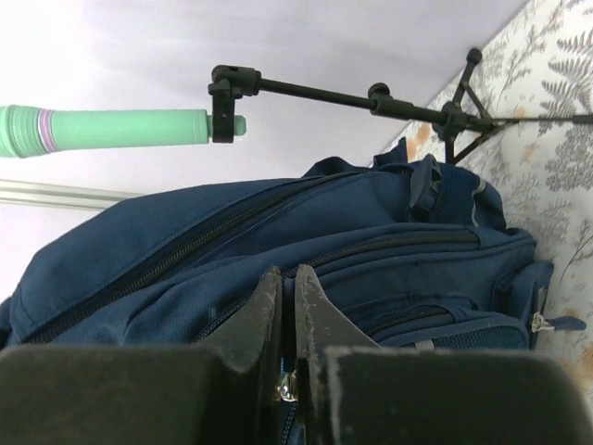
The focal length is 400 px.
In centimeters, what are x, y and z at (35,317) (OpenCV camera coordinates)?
(-12.2, 4.4, 18.3)

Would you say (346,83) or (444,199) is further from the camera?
(346,83)

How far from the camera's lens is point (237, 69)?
338 millimetres

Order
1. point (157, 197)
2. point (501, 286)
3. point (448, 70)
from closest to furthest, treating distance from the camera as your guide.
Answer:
point (157, 197) → point (501, 286) → point (448, 70)

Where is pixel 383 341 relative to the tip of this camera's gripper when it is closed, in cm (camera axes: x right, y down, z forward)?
(4.4, 3.8, 4.4)

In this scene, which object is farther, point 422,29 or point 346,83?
point 346,83

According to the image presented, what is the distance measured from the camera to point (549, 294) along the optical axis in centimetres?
36.7

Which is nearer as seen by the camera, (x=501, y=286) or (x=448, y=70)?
(x=501, y=286)

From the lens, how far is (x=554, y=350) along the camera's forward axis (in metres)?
0.359

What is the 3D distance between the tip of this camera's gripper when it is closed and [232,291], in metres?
0.043

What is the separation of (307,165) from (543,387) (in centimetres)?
66.9

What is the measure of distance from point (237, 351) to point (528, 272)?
0.853 feet

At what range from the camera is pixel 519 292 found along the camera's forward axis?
256 mm

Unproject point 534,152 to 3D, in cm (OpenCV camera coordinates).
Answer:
(23.6, -7.0, 39.9)

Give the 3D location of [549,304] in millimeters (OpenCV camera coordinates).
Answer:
(232, 75, 367)

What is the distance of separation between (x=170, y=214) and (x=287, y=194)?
0.213 feet

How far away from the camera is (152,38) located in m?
0.429

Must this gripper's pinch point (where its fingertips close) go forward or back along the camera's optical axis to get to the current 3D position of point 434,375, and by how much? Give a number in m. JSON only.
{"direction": "back", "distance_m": 0.117}

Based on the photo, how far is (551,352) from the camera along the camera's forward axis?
0.361m

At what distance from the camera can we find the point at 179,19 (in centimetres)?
41.1

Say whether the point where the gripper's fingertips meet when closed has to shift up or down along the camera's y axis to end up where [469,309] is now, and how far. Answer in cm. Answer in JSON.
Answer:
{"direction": "down", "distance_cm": 3.0}

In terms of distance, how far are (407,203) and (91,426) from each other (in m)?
0.239

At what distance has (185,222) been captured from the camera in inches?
8.24

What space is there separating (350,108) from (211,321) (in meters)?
0.452

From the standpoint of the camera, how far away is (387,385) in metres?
0.032

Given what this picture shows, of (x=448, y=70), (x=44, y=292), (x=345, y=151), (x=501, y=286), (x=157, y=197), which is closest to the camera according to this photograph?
(x=44, y=292)

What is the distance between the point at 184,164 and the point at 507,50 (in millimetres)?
483
